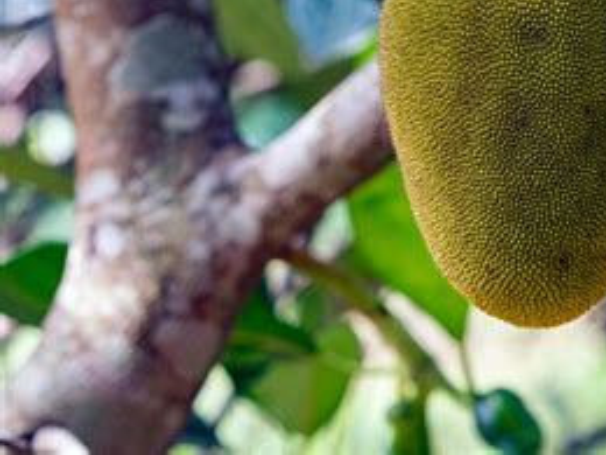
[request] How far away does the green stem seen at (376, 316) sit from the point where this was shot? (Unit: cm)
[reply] 150 cm
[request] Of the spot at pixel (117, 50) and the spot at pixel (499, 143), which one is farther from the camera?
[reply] the spot at pixel (117, 50)
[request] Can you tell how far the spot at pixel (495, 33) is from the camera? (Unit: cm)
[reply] 108 cm
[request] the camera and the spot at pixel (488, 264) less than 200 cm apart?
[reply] yes
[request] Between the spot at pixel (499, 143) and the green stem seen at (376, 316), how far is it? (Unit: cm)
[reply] 44 cm
